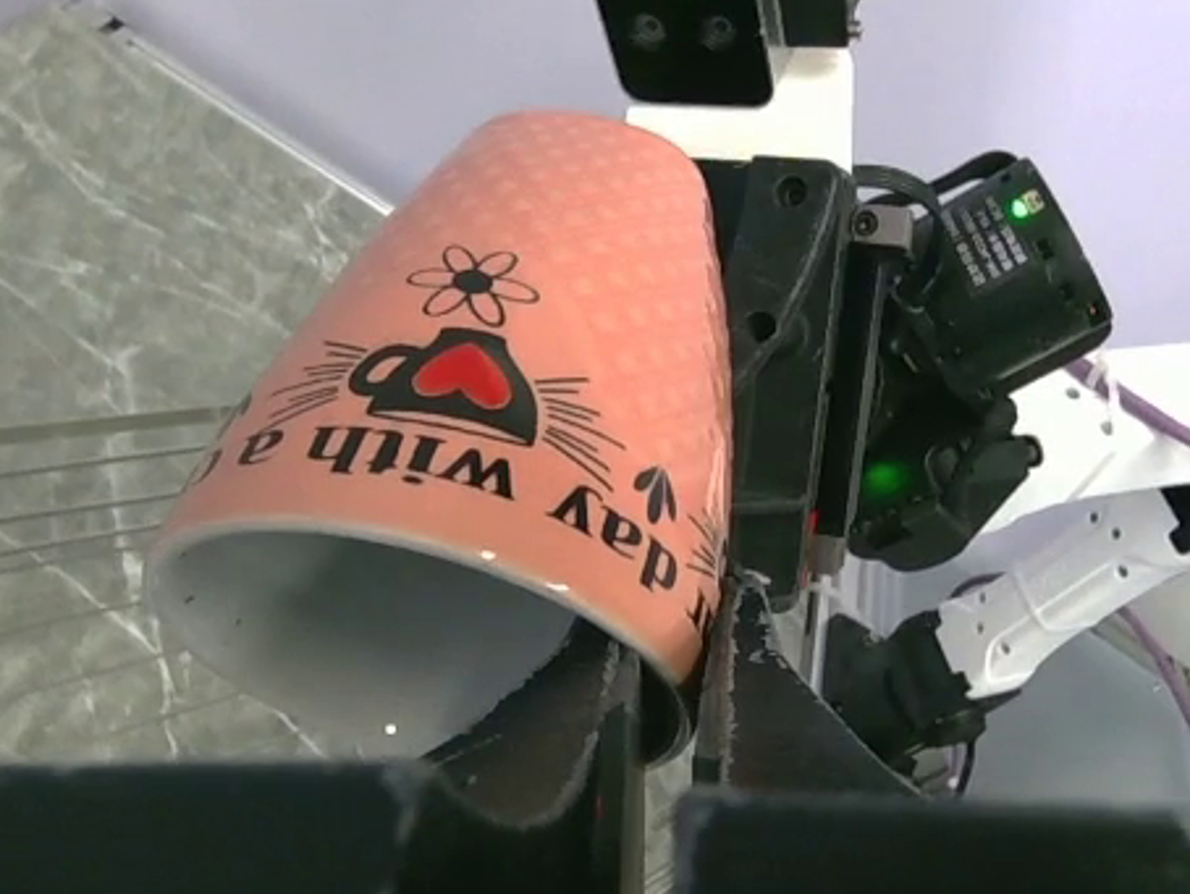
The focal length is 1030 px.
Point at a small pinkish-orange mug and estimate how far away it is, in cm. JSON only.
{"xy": [475, 460], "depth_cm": 11.2}
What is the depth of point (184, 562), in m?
0.121
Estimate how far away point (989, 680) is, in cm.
68.6
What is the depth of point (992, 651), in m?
0.679
